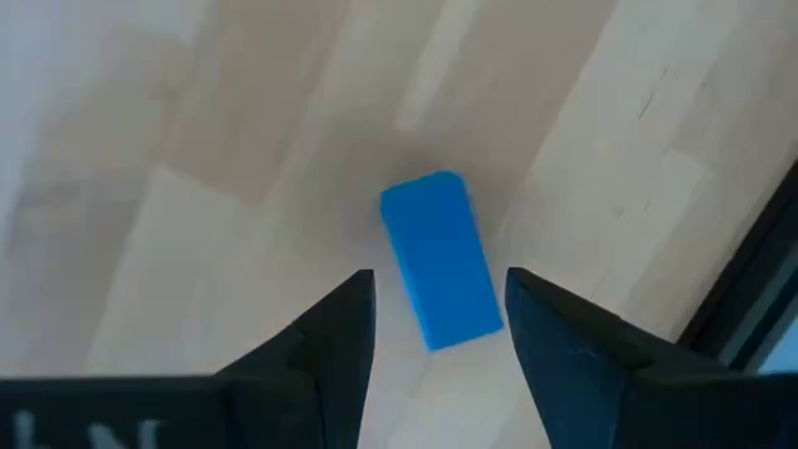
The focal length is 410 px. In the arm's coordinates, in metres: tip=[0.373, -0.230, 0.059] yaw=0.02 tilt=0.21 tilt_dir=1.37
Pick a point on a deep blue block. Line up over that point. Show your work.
Deep blue block: pixel (439, 255)
Spot straight below the gripper: (422, 259)
Error right in the picture ≈ 0.006 m
Error up in the picture ≈ 0.001 m
Picture right, in the arm's axes = (cos(yaw), sin(yaw)) = (cos(0.02), sin(0.02)) = (1.000, 0.020)
Picture up, in the arm's axes = (-sin(yaw), cos(yaw)) = (-0.020, 1.000)
Move = error right × picture right + error up × picture up = 0.006 × (1.000, 0.020) + 0.001 × (-0.020, 1.000) = (0.006, 0.001) m
Goal = tip + move = (0.373, -0.230) + (0.006, 0.001) = (0.379, -0.229) m
Distance to move = √(0.006² + 0.001²) = 0.006 m
Lined up to begin with (within 0.02 m)? 0.006 < 0.02, so yes
